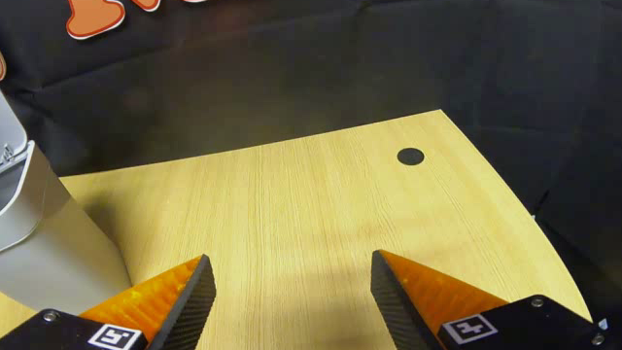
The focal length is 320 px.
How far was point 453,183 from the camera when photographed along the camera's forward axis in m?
0.551

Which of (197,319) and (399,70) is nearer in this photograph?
(197,319)

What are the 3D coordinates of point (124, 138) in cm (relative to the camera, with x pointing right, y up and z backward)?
(-41.9, 8.0, -61.0)

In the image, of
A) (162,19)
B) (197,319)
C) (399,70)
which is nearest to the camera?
(197,319)

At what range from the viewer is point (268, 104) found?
610 millimetres

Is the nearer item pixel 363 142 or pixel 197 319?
pixel 197 319

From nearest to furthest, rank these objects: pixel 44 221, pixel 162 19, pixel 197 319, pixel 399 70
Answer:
pixel 197 319
pixel 44 221
pixel 162 19
pixel 399 70

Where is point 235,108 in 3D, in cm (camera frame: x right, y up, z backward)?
(-15.2, 15.1, -60.2)

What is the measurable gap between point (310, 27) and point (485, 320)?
0.529m

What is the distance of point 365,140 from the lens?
26.71 inches

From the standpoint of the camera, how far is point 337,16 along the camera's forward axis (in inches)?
18.51

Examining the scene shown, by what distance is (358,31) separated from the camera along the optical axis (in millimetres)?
504

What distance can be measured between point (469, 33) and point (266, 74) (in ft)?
1.455

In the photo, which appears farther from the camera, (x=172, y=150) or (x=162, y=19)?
(x=172, y=150)

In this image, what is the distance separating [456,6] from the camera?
18.85 inches

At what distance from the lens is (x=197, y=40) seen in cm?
45.5

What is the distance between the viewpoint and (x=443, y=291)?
0.113 m

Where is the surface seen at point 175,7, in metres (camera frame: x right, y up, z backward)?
(-0.214, 0.297, -0.393)

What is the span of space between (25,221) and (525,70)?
1016mm

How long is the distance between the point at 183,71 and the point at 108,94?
0.571ft

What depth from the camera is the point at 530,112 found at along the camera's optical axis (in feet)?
2.335

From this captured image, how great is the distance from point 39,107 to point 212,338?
629mm

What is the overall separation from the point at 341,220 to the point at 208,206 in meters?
0.259
